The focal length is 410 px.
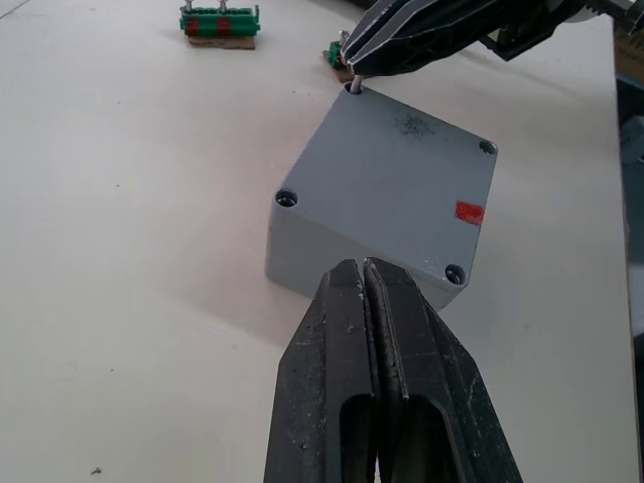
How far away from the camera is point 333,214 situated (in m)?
0.137

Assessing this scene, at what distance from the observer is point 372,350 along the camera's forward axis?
67 mm

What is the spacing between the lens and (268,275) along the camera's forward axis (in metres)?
0.175

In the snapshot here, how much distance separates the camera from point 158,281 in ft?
0.545

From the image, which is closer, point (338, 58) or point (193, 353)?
point (193, 353)

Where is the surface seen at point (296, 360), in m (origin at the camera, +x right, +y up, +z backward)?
(-0.004, -0.019, -0.066)

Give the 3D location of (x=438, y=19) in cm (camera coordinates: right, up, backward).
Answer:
(4.1, 7.9, -14.1)

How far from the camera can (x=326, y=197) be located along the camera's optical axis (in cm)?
14.0

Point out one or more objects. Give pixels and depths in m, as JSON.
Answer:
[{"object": "small screw", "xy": [351, 86], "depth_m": 0.168}]

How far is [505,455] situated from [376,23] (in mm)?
151

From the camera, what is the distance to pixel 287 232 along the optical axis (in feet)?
0.476

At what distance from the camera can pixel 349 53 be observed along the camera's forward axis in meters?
0.163

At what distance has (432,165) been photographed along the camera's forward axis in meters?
0.158

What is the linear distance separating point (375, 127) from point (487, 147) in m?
0.051

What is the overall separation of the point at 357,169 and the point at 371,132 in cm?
2.1

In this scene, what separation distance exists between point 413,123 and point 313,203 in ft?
0.203

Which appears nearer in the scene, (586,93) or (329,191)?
(329,191)

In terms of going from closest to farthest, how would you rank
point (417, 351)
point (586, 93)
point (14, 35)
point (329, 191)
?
point (417, 351), point (329, 191), point (14, 35), point (586, 93)
